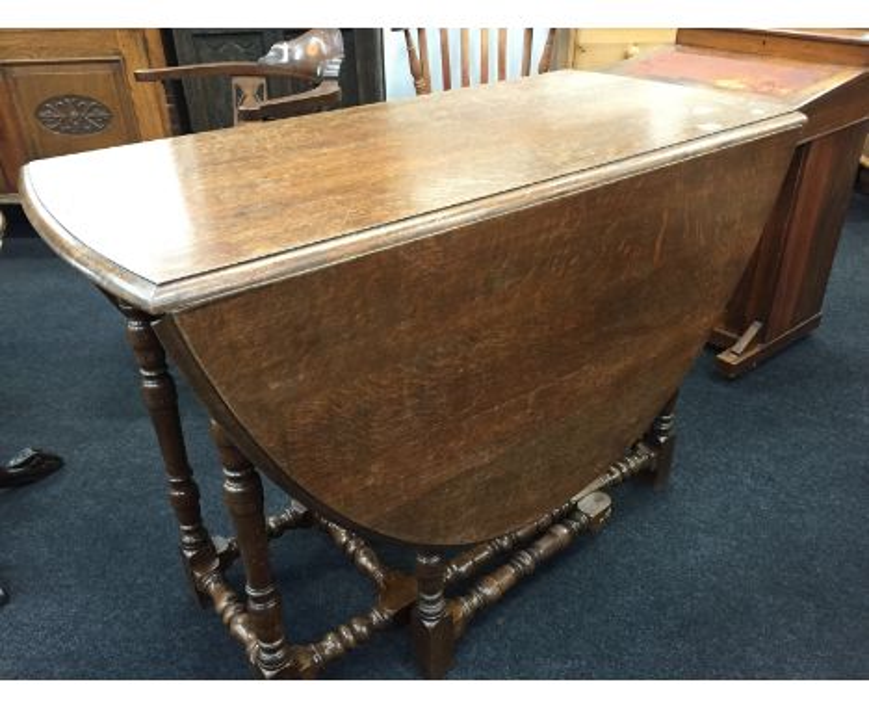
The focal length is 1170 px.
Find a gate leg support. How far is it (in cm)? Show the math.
Location: (255, 560)
Edges: (218, 424), (279, 677)
Apparent size = sqrt((279 - 218)**2 + (677 - 424)**2) = 260 px
True size ~ 44.9 cm
Depth = focal length * true size / apparent size = 1170 * 44.9 / 260 = 202.1 cm
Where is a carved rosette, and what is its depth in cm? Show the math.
Location: (73, 114)
Edges: (36, 112), (112, 116)
Apparent size = sqrt((112 - 36)**2 + (116 - 112)**2) = 76 px
True size ~ 26.6 cm
Depth = focal length * true size / apparent size = 1170 * 26.6 / 76 = 409.5 cm
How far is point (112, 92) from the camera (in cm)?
404.9
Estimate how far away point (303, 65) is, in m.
2.879
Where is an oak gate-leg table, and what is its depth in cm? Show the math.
Location: (422, 322)
Edges: (149, 406), (773, 199)
Apparent size = sqrt((773 - 149)**2 + (406 - 199)**2) = 657 px
True size ~ 111.3 cm
Depth = focal length * true size / apparent size = 1170 * 111.3 / 657 = 198.2 cm
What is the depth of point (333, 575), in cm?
255.9
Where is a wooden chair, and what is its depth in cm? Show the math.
Location: (275, 64)
Edges: (138, 80), (338, 71)
Apparent size = sqrt((338 - 138)**2 + (80 - 71)**2) = 200 px
True size ~ 49.7 cm
Depth = focal length * true size / apparent size = 1170 * 49.7 / 200 = 290.7 cm
